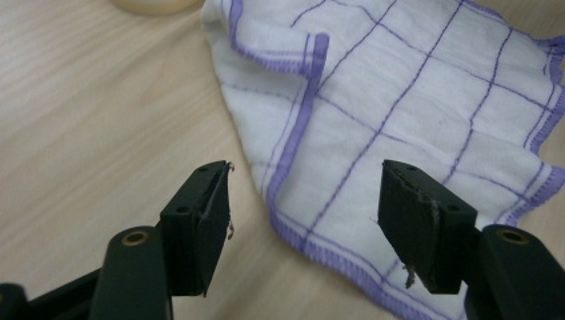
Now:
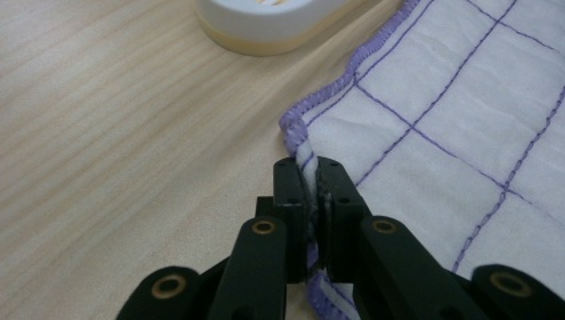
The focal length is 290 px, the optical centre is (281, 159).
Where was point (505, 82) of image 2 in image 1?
[329, 34]
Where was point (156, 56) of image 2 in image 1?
[67, 14]
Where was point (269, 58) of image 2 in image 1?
[158, 17]
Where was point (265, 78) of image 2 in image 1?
[153, 30]
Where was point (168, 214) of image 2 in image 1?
[69, 113]
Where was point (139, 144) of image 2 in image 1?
[49, 70]
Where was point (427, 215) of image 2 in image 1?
[260, 111]
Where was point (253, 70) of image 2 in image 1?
[144, 25]
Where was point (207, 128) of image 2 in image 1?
[104, 61]
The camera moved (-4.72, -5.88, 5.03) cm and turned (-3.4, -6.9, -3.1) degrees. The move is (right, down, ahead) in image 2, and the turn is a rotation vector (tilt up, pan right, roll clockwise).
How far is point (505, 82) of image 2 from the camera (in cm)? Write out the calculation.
In image 1: (329, 34)
Lens distortion: small
Corrected for the turn = (329, 34) rotated by (3.4, 6.9, 3.1) degrees = (375, 13)
Disparity in x = 375 - 505 = -130 px
Pixels from centre = 375 - 281 = 94 px
Depth = (focal length × move right - pixels from centre × move ahead) / disparity = (290 × (-4.72) - 94 × 5.03) / (-130) = (-1368.8 - 472.82) / (-130) = -1841.62 / (-130) = 14.2 cm
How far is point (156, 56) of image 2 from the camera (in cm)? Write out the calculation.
In image 1: (67, 14)
Lens distortion: small
Corrected for the turn = (67, 14) rotated by (3.4, 6.9, 3.1) degrees = (119, -6)
Disparity in y = -6 - 56 = -62 px
Pixels from centre = -6 - 159 = -165 px
Depth = (focal length × move down - pixels from centre × move ahead) / disparity = (290 × (-5.88) - (-165) × 5.03) / (-62) = (-1705.2 - (-829.95)) / (-62) = -875.25 / (-62) = 14.1 cm
